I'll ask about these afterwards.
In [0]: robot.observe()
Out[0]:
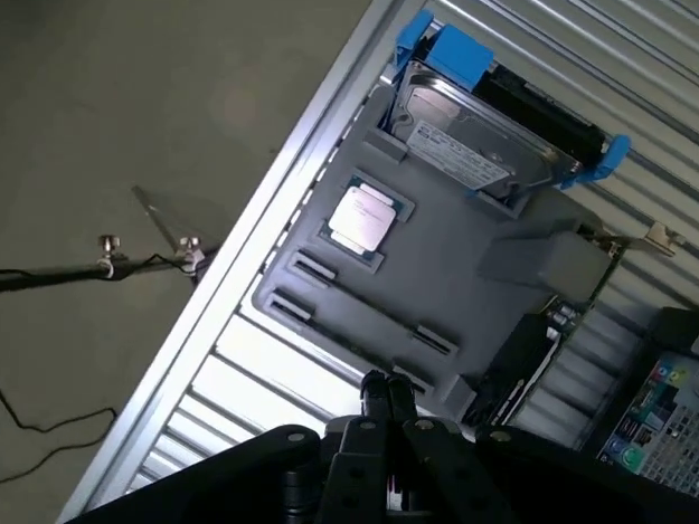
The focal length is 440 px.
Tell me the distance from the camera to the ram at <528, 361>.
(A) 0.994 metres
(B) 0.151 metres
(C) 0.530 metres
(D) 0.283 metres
D
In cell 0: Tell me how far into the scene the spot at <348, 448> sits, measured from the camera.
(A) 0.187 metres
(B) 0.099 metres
B
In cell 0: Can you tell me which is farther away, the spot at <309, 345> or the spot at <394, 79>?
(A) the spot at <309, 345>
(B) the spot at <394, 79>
A
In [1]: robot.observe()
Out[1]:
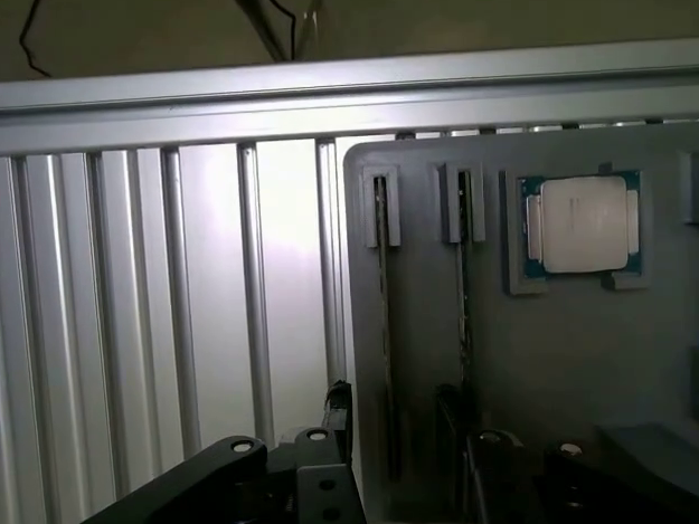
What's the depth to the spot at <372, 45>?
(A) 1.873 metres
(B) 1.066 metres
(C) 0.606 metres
B
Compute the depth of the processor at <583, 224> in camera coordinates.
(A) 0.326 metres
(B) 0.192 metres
B
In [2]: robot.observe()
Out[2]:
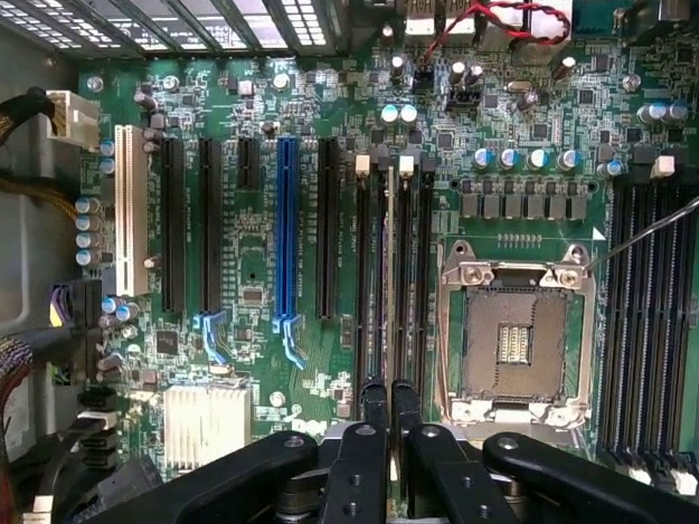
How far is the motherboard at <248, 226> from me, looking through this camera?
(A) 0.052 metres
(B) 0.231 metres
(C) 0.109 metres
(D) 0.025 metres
B
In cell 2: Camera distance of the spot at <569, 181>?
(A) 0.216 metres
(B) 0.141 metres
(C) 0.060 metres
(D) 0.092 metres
A
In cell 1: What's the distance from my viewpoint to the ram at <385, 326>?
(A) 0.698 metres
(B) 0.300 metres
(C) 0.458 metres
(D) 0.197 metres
D
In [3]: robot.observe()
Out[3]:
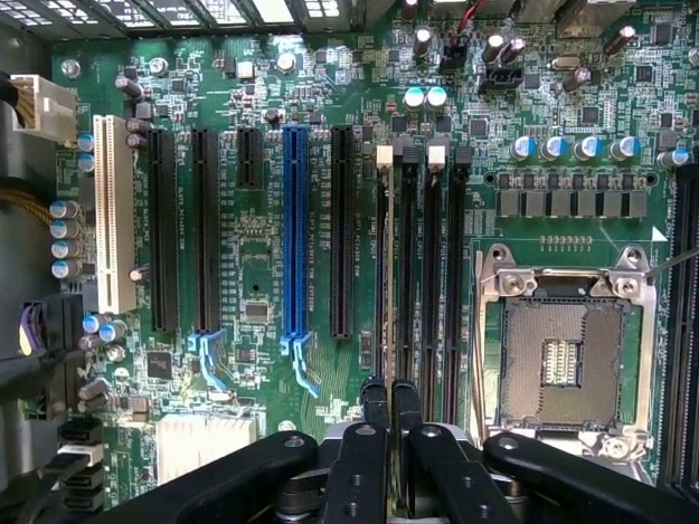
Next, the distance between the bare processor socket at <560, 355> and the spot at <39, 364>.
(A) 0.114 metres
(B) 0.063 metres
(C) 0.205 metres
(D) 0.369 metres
C
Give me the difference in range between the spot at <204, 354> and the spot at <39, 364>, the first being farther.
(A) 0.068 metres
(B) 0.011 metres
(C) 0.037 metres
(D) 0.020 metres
C
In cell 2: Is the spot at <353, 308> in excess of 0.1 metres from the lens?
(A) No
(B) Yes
B
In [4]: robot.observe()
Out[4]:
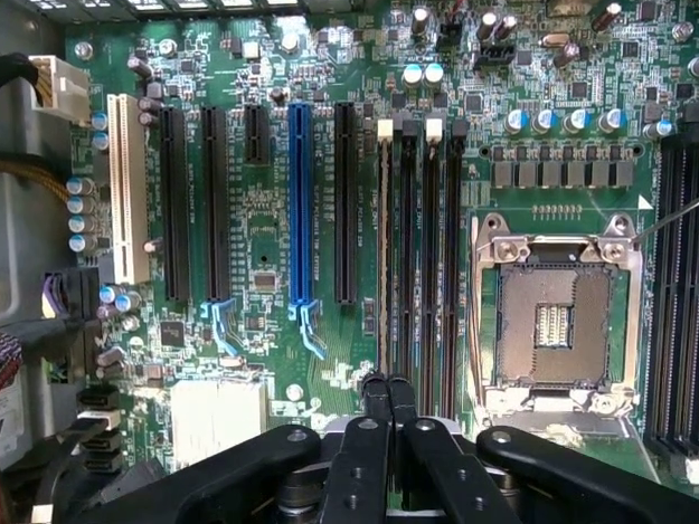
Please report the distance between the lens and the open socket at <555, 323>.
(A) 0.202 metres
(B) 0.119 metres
A
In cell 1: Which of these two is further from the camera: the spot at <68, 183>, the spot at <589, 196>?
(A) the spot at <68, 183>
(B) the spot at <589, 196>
A
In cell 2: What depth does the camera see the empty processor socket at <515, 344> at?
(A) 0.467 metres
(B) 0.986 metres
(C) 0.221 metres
C
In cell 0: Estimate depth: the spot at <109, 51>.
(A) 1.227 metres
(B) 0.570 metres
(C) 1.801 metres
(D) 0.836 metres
A
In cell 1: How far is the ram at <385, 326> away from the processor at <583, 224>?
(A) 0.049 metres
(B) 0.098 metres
B
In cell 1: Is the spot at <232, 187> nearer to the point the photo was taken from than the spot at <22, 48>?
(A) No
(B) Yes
B
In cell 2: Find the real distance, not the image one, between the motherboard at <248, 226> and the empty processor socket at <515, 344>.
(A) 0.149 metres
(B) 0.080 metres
A
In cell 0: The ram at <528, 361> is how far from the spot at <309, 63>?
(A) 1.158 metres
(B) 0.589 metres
A
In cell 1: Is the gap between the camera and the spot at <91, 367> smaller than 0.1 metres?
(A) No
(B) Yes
A
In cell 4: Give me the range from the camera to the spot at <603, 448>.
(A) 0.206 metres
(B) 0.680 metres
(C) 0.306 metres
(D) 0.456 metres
A
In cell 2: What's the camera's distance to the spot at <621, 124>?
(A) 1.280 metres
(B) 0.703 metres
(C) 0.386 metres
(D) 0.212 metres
D
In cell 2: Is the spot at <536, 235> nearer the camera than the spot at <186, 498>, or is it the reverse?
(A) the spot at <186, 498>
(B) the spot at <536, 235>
A
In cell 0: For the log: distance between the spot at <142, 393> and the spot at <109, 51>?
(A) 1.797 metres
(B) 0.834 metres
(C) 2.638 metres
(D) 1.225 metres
D
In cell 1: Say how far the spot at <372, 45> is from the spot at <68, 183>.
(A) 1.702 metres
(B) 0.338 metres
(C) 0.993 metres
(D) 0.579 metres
C
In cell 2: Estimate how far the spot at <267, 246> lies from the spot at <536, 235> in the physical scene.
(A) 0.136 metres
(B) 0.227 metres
A
